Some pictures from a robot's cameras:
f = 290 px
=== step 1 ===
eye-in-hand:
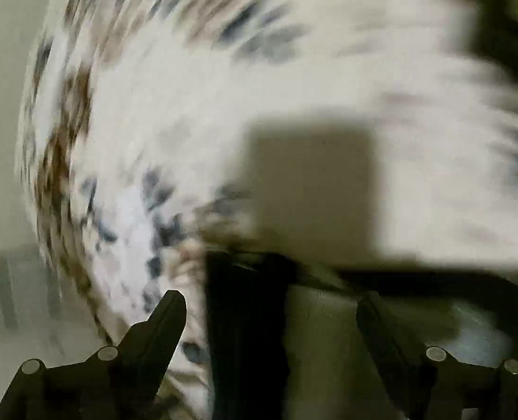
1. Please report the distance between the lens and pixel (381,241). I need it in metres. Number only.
0.140
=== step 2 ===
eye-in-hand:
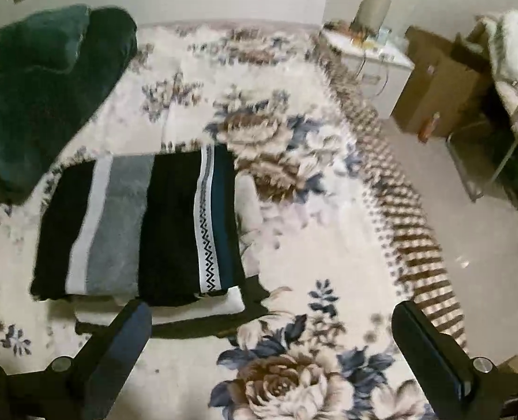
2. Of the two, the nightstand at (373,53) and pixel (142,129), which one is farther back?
nightstand at (373,53)
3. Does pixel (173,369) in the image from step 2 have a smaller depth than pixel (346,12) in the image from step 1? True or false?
false
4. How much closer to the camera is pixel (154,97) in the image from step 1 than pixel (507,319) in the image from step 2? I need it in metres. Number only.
0.709
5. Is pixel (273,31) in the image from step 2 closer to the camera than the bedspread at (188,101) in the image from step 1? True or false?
false
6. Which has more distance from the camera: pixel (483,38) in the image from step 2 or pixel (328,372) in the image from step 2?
pixel (483,38) in the image from step 2
